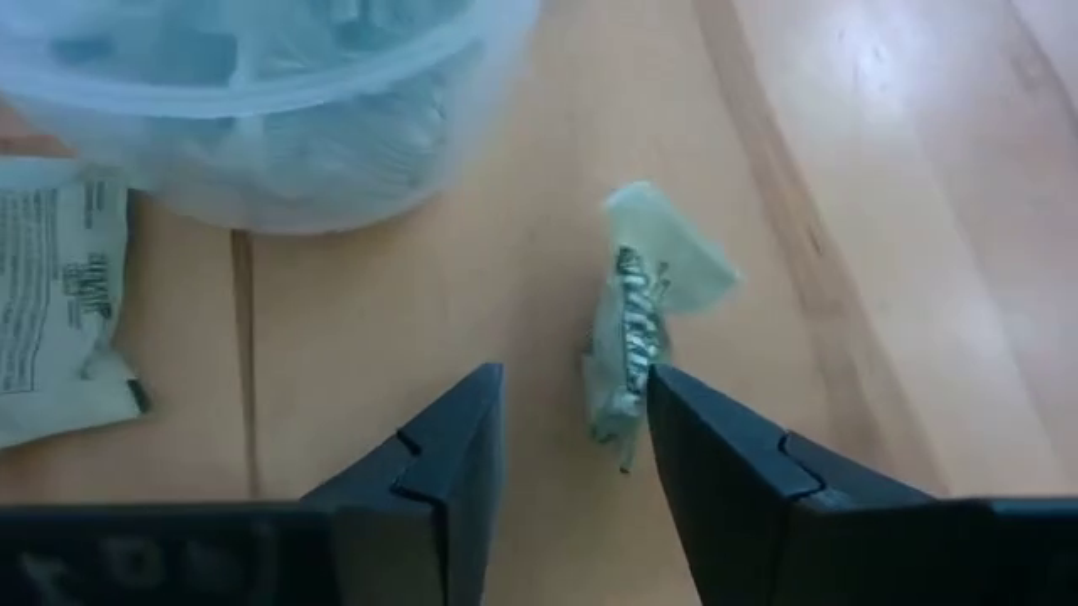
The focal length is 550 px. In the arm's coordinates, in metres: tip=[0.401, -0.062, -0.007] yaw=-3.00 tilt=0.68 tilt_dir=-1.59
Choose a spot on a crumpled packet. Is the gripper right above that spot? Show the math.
Crumpled packet: at (640, 320)
Going straight down, the gripper lands at: (589, 394)
Error right in the picture ~ 0.008 m
Error up in the picture ~ 0.013 m
Picture right, in the arm's axes = (cos(yaw), sin(yaw)) = (cos(-3.00), sin(-3.00)) = (-0.990, -0.141)
Picture up, in the arm's axes = (-sin(yaw), cos(yaw)) = (0.141, -0.990)
Move = error right * picture right + error up * picture up = 0.008 * (-0.990, -0.141) + 0.013 * (0.141, -0.990) = (-0.006, -0.014) m
New position = tip + move = (0.401, -0.062) + (-0.006, -0.014) = (0.395, -0.076) m
Distance to move = sqrt((-0.006)**2 + (-0.014)**2) = 0.015 m
Lined up (within 0.02 m)? 0.015 < 0.02, so yes
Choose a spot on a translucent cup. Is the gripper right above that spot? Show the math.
Translucent cup: at (253, 116)
Going straight down, the gripper lands at: (589, 394)
Error right in the picture ~ -0.048 m
Error up in the picture ~ 0.019 m
Picture right, in the arm's axes = (cos(yaw), sin(yaw)) = (cos(-3.00), sin(-3.00)) = (-0.990, -0.141)
Picture up, in the arm's axes = (-sin(yaw), cos(yaw)) = (0.141, -0.990)
Move = error right * picture right + error up * picture up = -0.048 * (-0.990, -0.141) + 0.019 * (0.141, -0.990) = (0.050, -0.012) m
New position = tip + move = (0.401, -0.062) + (0.050, -0.012) = (0.451, -0.074) m
Distance to move = sqrt(0.050**2 + (-0.012)**2) = 0.051 m
Lined up (within 0.02 m)? 0.051 >= 0.02, so no
